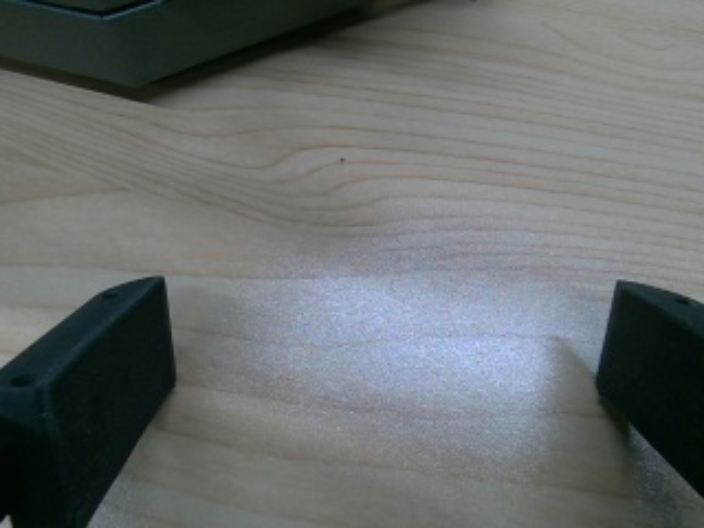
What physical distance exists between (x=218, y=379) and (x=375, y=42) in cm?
15.6

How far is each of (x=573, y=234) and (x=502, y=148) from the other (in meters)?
0.04

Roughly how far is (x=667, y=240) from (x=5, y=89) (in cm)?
24.9

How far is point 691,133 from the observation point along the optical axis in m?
0.19

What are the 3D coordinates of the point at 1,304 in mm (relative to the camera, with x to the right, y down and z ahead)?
(-102, 12, 136)

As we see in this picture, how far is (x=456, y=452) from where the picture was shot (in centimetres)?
12.1

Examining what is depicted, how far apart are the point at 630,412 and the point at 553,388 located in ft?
0.13

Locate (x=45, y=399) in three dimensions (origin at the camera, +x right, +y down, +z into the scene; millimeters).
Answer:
(-38, 17, 57)

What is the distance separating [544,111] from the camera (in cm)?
18.8

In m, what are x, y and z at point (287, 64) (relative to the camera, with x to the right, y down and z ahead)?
(-0.027, -0.082, 0.197)

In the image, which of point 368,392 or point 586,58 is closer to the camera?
point 368,392

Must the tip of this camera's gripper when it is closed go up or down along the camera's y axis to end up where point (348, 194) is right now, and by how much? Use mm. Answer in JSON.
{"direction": "up", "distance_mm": 30}

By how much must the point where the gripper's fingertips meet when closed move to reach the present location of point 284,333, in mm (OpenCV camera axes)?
(-25, 13, 23)

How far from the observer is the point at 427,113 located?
18.4 cm

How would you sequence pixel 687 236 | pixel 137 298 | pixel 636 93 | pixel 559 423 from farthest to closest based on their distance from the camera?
pixel 636 93 > pixel 687 236 > pixel 559 423 > pixel 137 298

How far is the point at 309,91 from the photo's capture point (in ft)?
0.62

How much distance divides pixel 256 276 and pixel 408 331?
4.8 centimetres

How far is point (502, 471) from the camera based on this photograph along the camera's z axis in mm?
120

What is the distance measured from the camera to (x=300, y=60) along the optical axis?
197 mm

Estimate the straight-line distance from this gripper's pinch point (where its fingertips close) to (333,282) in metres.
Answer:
0.03

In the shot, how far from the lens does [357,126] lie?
179 mm

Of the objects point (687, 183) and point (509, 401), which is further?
point (687, 183)

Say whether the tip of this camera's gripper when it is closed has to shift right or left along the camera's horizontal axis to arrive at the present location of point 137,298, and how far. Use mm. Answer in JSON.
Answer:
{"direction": "left", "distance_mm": 42}

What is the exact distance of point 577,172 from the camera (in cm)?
17.2

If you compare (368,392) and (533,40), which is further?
(533,40)

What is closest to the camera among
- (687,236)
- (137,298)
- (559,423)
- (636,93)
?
(137,298)

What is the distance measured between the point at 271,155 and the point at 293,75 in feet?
0.14
